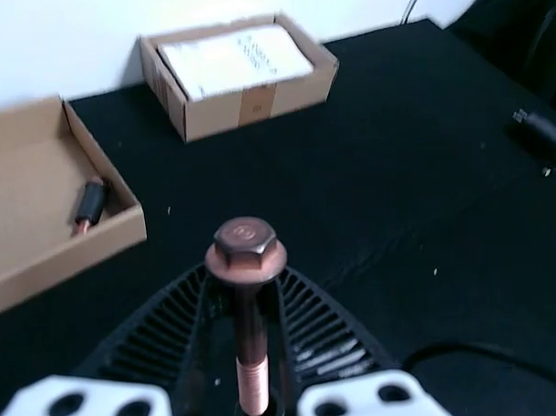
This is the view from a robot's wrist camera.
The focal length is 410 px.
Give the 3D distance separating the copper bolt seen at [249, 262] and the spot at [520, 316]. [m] about 0.333 m
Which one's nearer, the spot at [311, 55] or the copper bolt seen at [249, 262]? the copper bolt seen at [249, 262]
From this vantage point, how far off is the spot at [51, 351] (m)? about 0.270 m
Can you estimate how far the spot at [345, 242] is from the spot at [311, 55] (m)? about 0.207 m
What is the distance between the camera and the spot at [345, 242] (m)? about 0.358 m
